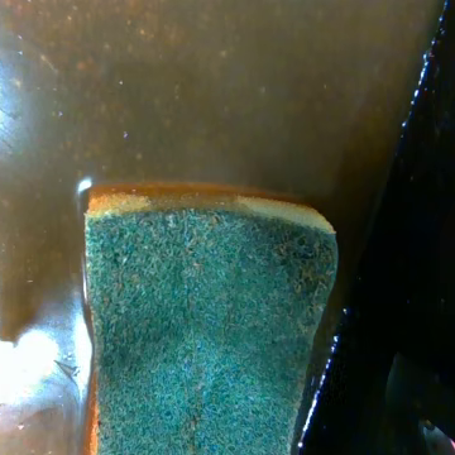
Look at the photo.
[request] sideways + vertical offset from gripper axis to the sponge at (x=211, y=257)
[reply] right 0.7cm, up 2.4cm
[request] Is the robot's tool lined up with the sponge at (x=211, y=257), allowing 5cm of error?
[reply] yep
